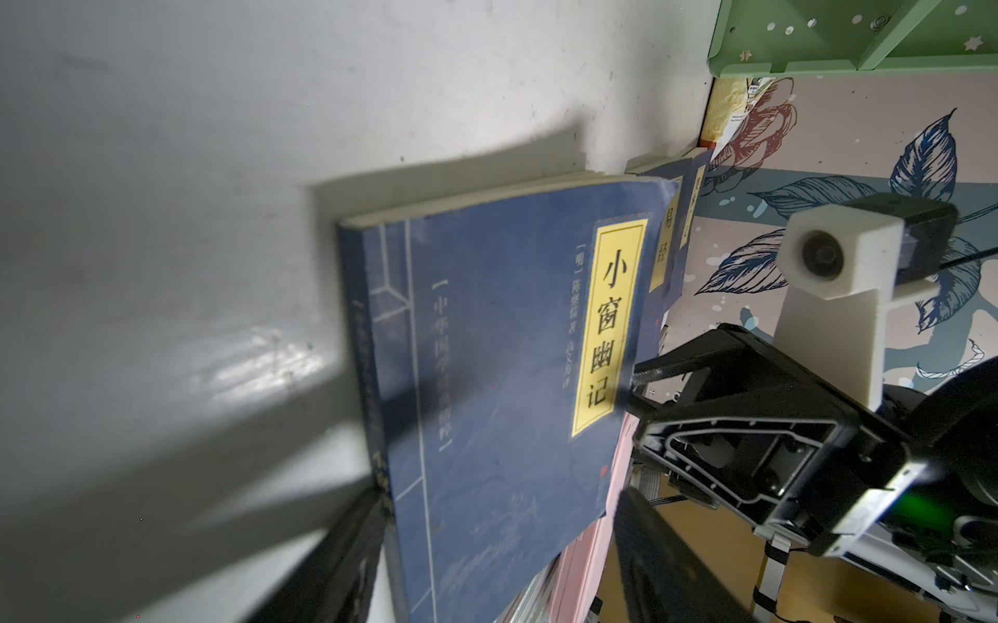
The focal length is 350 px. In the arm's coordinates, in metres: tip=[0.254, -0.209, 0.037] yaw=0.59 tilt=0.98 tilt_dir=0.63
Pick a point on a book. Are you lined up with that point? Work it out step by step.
Book: at (485, 388)
Spot straight below the gripper: (445, 475)
Offset right in the picture ≈ 0.016 m
Offset up in the picture ≈ 0.020 m
Picture right, in the arm's axes = (cos(yaw), sin(yaw)) = (cos(0.59), sin(0.59)) = (0.831, 0.556)
Picture up, in the arm's axes = (-sin(yaw), cos(yaw)) = (-0.556, 0.831)
Move = offset right × picture right + offset up × picture up = 0.016 × (0.831, 0.556) + 0.020 × (-0.556, 0.831) = (0.002, 0.026) m
New position = tip + move = (0.254, -0.209) + (0.002, 0.026) = (0.256, -0.183) m
Distance to move = √(0.002² + 0.026²) = 0.026 m
Lined up (within 0.02 m)? 0.026 ≥ 0.02, so no
